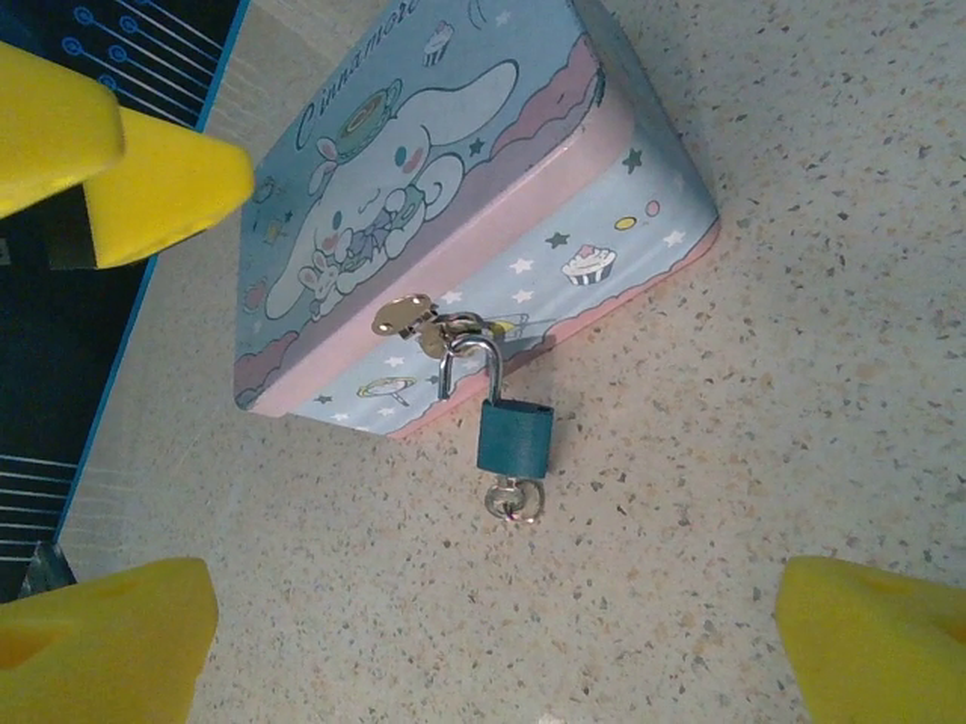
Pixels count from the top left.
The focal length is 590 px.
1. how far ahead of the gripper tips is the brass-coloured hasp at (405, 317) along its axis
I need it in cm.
10.3 cm
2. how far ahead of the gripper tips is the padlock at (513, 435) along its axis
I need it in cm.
9.8 cm
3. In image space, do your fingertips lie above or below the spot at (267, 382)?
below
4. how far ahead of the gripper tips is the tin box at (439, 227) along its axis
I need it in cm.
9.5 cm
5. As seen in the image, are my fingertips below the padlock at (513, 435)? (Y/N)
Y
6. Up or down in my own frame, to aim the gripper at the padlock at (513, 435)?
down
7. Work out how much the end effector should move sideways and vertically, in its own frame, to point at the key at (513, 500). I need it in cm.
0.8 cm to the right and 6.3 cm down
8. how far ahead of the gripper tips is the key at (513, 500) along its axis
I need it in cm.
10.0 cm
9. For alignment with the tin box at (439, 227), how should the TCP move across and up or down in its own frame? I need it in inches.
0.6 in to the left and 1.4 in up
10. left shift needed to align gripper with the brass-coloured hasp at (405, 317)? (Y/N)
Y
